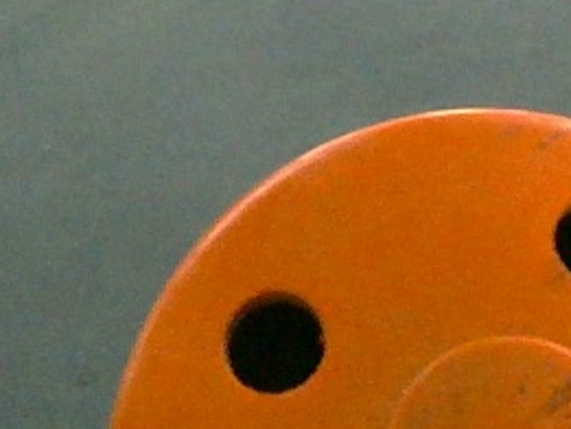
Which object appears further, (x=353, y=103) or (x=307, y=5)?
(x=307, y=5)

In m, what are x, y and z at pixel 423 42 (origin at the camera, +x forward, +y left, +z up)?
(0.741, -0.118, 0.147)

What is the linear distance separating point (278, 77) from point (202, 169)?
0.489 ft

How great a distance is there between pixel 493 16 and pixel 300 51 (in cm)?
19.2

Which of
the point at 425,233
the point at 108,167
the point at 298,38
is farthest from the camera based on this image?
the point at 298,38

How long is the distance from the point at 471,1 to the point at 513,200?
78.5 cm

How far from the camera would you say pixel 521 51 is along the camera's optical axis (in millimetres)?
729

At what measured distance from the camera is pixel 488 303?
75 mm

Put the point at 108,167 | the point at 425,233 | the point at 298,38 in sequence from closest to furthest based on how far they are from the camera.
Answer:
the point at 425,233
the point at 108,167
the point at 298,38

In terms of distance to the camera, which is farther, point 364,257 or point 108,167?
point 108,167

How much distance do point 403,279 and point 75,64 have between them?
0.67m

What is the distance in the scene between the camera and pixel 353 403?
7.4cm

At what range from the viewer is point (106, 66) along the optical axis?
701 millimetres

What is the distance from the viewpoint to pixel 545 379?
0.07 meters

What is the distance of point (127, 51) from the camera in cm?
72.6

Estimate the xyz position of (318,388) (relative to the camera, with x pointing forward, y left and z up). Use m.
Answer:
(0.074, -0.003, -0.014)

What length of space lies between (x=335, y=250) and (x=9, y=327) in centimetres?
40.0

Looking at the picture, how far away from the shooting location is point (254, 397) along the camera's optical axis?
75 millimetres

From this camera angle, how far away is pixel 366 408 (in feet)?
0.24

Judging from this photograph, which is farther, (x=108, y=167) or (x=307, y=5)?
(x=307, y=5)

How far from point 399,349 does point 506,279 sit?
0.01m

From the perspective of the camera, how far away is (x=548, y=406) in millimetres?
72

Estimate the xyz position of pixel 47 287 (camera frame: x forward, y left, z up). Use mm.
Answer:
(472, 125, -38)
